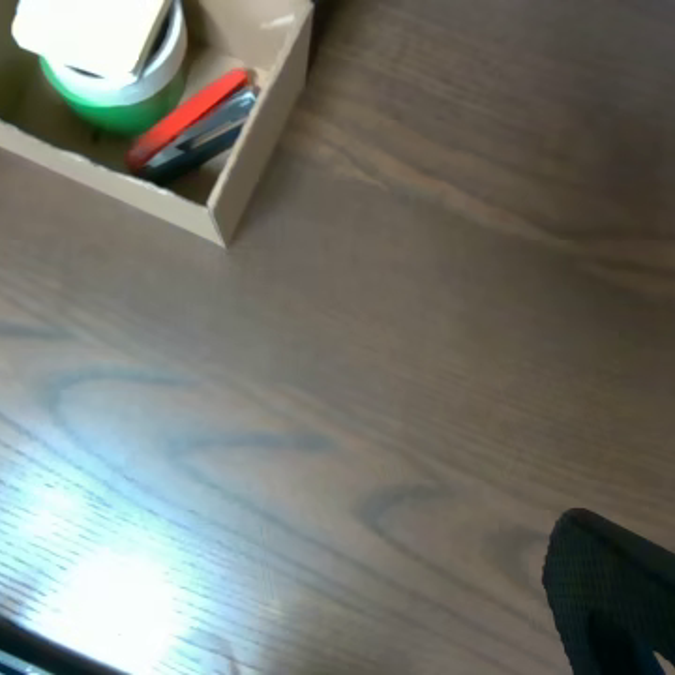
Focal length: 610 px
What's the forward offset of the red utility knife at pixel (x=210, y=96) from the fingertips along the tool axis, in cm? Roughly 37.0 cm
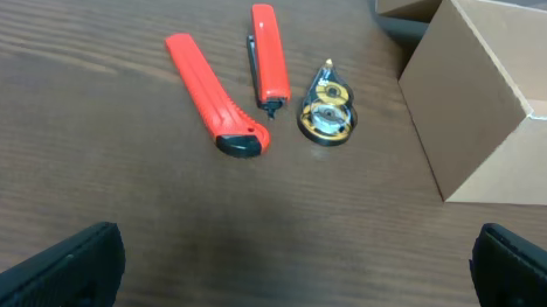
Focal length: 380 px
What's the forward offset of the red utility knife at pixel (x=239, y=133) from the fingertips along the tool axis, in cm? Roughly 16.2 cm
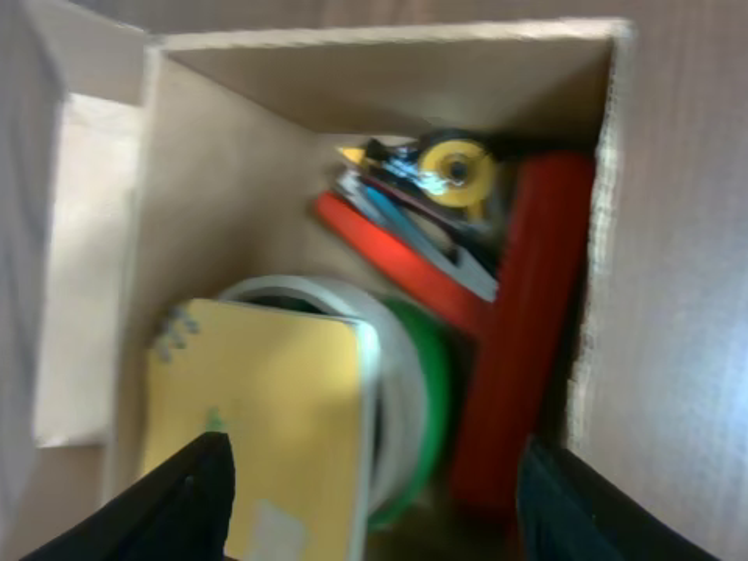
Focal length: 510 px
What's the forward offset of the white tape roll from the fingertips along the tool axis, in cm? Roughly 6.8 cm
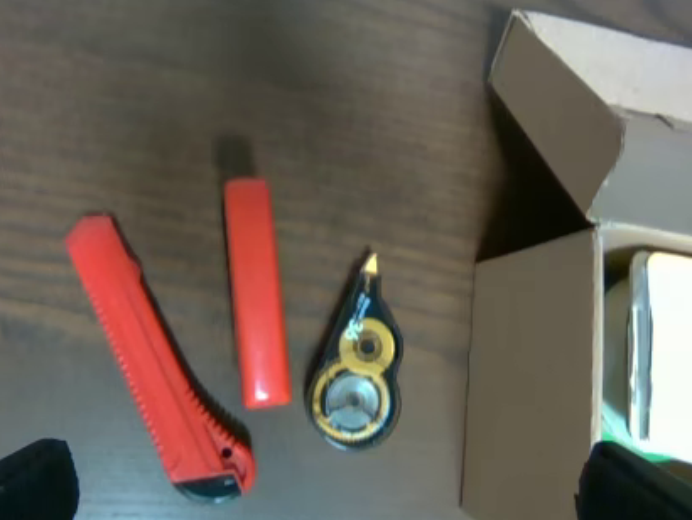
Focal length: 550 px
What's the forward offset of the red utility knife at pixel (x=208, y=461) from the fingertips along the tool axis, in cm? Roughly 11.7 cm
